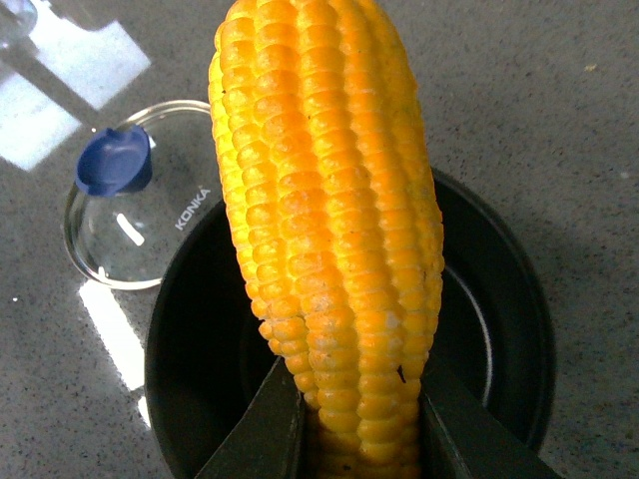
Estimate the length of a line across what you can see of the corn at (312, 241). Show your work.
Actual size: about 4.3 cm
Edge pixels: (238, 255), (441, 217)
Size in the image = sqrt((441 - 238)^2 + (255 - 217)^2) = 207 px
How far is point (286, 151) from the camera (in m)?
0.075
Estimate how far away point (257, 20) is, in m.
0.079
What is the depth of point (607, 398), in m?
0.200
